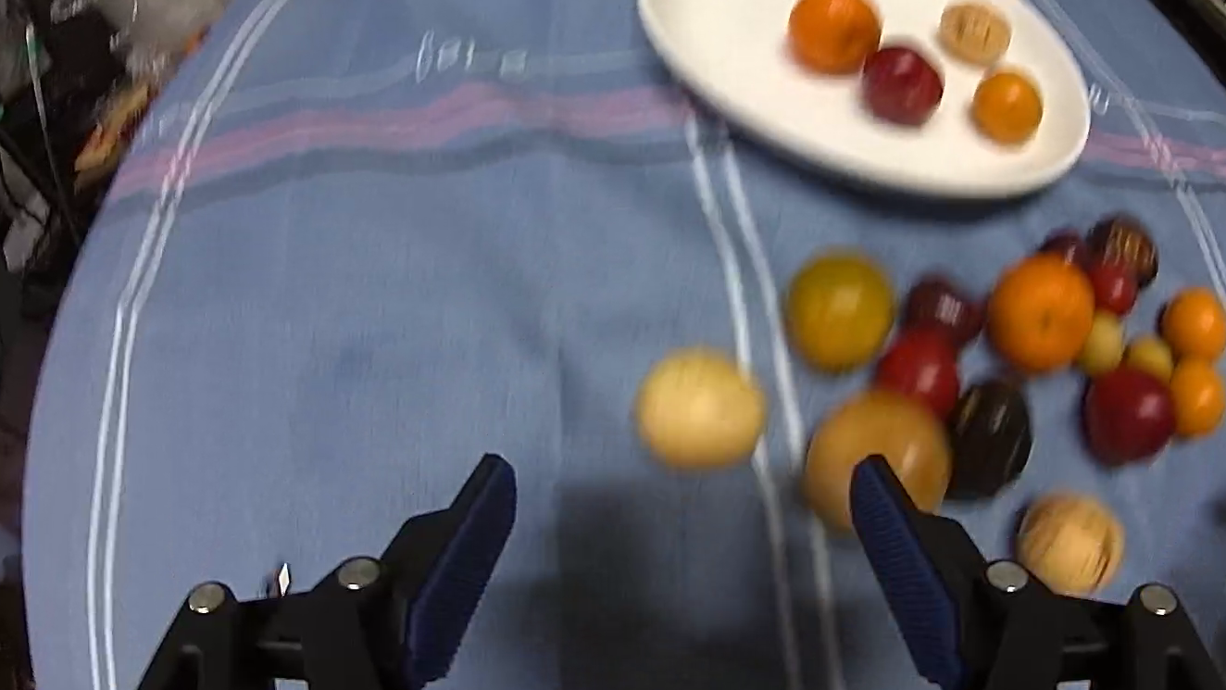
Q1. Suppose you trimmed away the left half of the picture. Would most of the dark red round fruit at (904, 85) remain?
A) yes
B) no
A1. A)

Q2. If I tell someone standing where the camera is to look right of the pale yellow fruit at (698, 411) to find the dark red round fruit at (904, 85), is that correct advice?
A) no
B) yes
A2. B)

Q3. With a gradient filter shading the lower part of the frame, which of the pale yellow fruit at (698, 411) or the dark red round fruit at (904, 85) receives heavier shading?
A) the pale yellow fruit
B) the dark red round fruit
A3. A)

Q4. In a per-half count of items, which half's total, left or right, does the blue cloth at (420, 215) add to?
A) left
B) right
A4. A)

